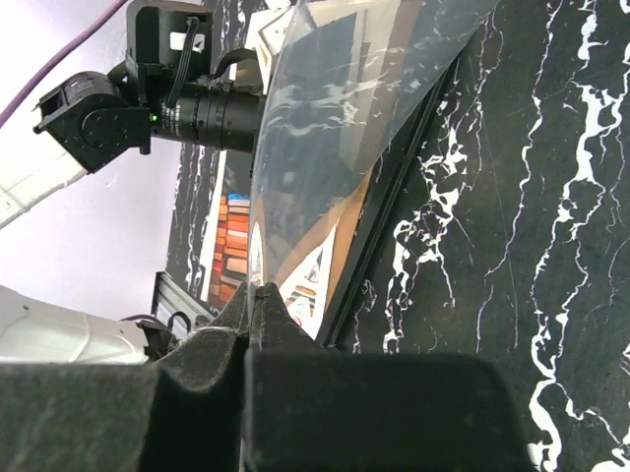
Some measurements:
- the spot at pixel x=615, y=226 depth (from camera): 27.8 centimeters
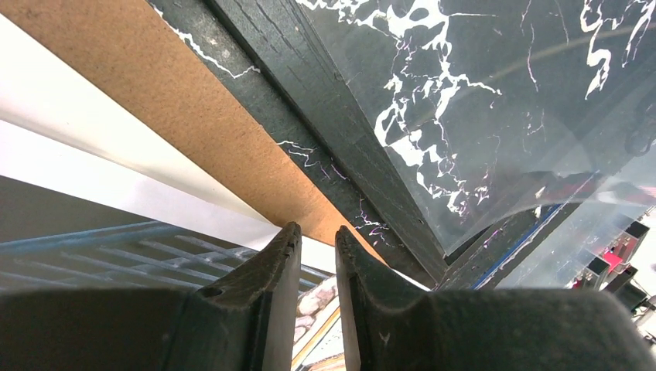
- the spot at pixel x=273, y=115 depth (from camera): 12.6 centimeters
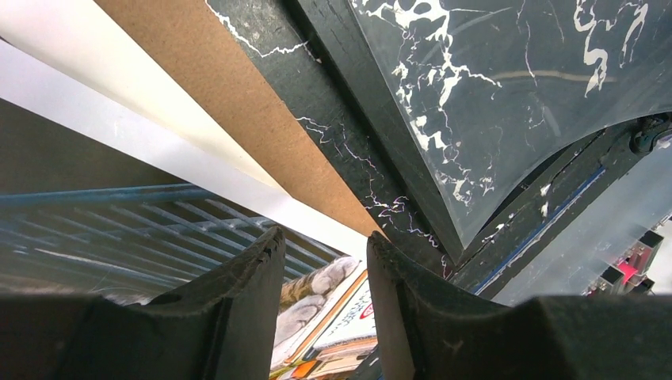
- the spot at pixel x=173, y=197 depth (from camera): 14.3 centimeters
